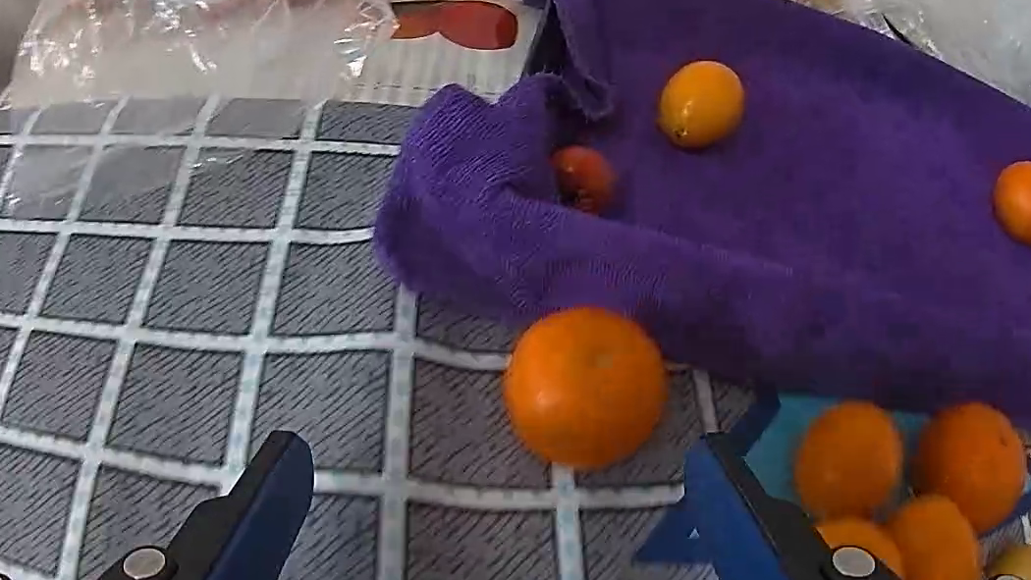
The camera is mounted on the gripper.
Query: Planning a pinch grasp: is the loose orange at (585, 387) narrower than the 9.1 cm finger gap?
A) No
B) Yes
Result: B
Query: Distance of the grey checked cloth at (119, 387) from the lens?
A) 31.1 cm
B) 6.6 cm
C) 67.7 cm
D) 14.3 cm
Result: D
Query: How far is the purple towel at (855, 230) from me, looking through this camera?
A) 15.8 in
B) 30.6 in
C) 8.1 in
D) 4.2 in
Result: C
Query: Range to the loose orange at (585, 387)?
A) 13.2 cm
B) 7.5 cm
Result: A
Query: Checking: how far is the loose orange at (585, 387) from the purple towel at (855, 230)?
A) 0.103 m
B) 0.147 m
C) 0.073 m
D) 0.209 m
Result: B
